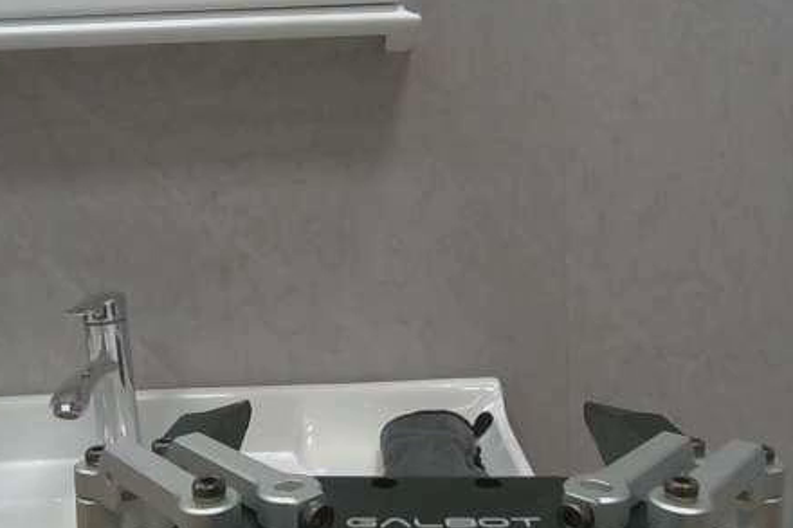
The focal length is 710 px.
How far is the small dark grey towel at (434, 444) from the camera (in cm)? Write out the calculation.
Actual span ≈ 9.1 cm
Opposite edges: (381, 444), (476, 444)
Span in pixels = 476 − 381 = 95 px
Depth = focal length × actual span ÷ span in pixels = 710 × 9.1 ÷ 95 = 68.0 cm
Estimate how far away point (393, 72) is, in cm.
76.4
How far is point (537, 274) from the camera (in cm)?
79.2
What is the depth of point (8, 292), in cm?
77.7
